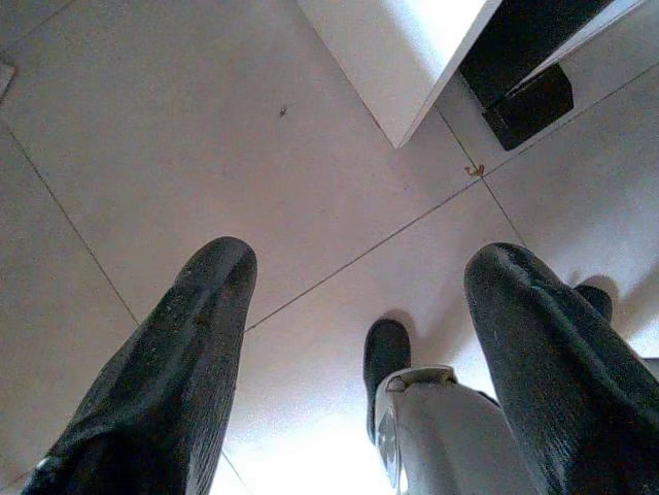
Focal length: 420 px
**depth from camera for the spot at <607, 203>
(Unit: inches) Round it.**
around 24 inches

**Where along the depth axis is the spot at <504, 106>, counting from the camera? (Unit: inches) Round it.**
around 24 inches

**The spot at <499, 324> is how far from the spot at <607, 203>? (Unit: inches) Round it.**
around 26 inches

